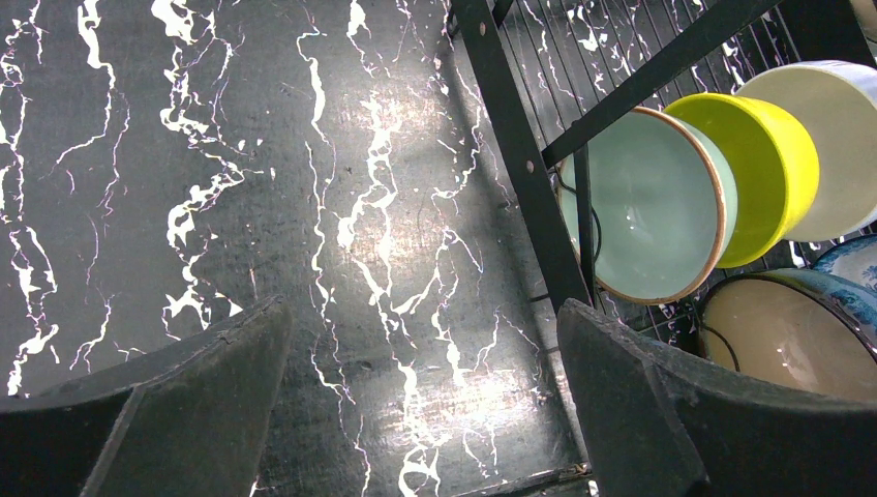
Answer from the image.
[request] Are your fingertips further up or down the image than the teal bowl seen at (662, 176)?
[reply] down
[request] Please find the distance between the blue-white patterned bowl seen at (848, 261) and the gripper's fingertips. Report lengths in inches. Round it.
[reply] 14
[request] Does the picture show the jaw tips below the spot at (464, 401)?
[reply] no
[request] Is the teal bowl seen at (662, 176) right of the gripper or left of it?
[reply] right
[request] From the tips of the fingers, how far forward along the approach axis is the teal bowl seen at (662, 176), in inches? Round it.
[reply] 5
